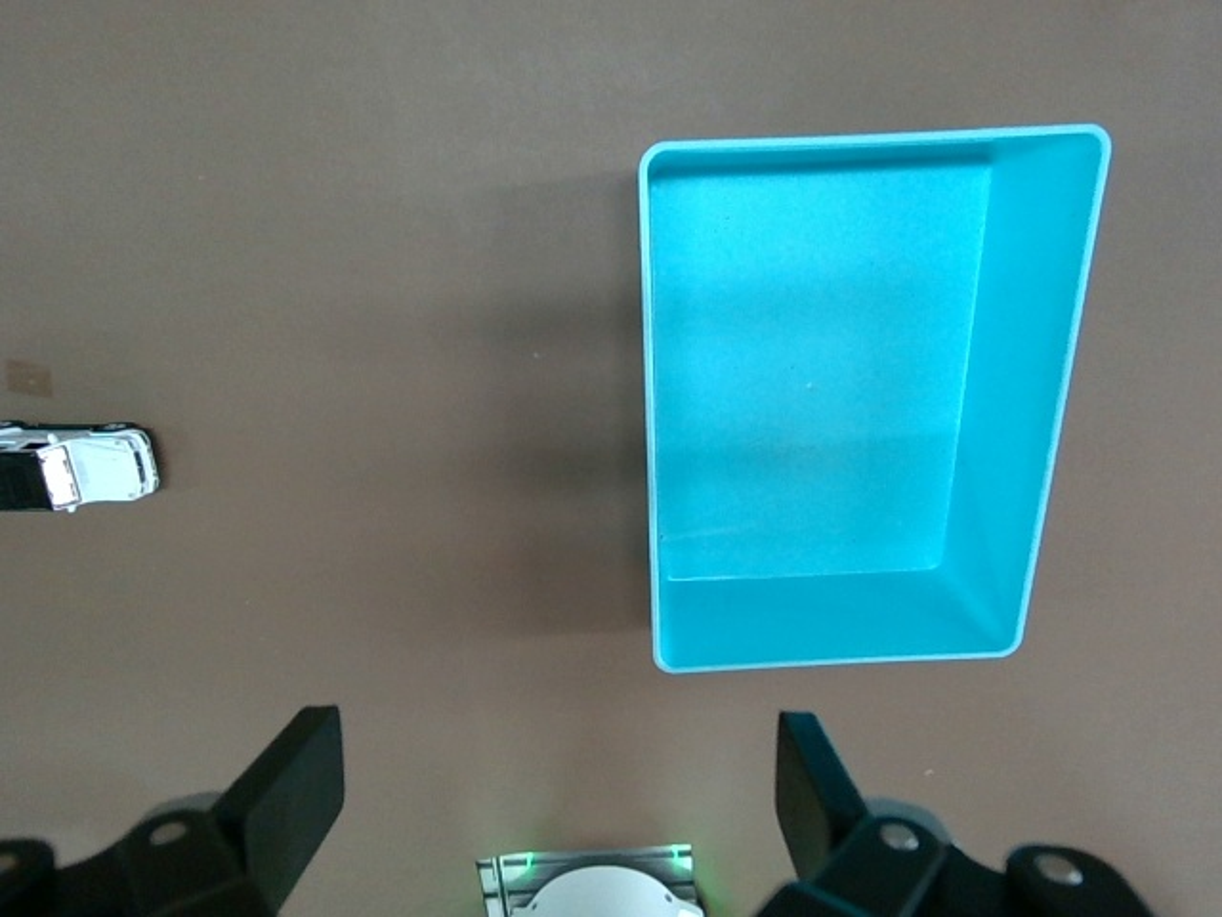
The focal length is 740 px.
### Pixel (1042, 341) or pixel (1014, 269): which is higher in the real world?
Pixel (1042, 341).

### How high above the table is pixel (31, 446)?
Approx. 35 millimetres.

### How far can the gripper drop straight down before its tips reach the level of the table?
Approx. 369 millimetres.

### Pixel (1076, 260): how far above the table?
Approx. 94 millimetres.

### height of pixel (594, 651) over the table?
Approx. 0 millimetres.

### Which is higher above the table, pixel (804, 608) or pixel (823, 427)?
Pixel (804, 608).

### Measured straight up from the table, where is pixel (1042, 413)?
Approx. 89 millimetres.

